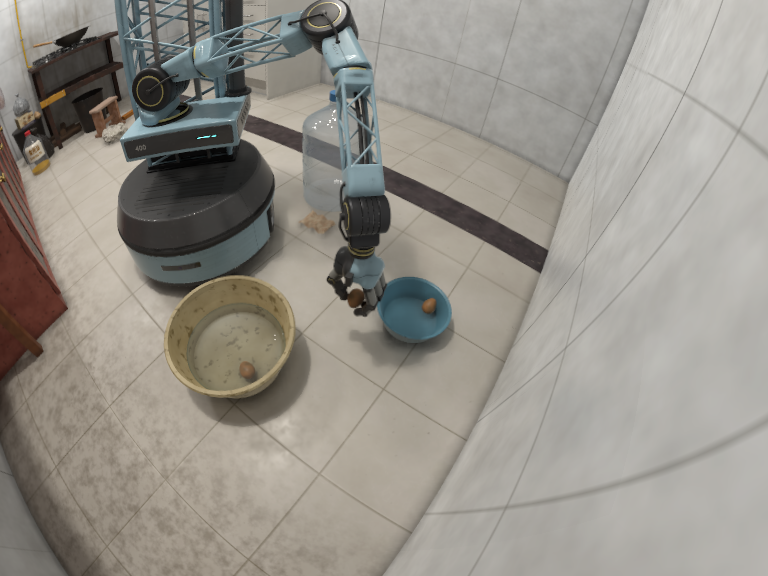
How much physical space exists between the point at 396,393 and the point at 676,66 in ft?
3.658

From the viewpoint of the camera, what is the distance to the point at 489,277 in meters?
1.248

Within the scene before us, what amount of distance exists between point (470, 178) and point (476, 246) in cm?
54.7

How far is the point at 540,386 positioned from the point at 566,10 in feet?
6.492

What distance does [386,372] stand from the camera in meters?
0.952

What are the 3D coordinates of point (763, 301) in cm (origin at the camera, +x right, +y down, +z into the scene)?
(25.8, 0.9, 12.1)

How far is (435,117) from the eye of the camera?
215.4 cm

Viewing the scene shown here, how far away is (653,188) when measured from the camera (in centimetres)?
42.0

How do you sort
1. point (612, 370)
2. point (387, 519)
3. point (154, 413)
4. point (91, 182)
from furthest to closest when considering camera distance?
1. point (91, 182)
2. point (154, 413)
3. point (387, 519)
4. point (612, 370)

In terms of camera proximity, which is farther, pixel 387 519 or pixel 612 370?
pixel 387 519

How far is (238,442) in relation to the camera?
2.488ft

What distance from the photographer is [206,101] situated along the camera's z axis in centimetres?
81.1

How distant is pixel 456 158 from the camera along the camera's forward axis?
1.819 meters

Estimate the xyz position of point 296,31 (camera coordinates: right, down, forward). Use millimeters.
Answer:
(-192, -564, 568)

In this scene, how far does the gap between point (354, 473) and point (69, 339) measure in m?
1.086

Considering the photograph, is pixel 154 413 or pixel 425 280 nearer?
pixel 154 413

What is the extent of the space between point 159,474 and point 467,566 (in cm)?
78.9

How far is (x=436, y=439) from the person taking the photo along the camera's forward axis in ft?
2.763

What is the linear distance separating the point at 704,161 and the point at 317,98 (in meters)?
2.467

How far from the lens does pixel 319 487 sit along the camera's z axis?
72.3cm

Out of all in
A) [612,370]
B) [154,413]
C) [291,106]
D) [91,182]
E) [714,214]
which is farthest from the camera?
[291,106]

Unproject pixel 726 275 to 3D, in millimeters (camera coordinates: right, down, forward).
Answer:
(287, -10, 175)

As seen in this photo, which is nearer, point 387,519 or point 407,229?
point 387,519
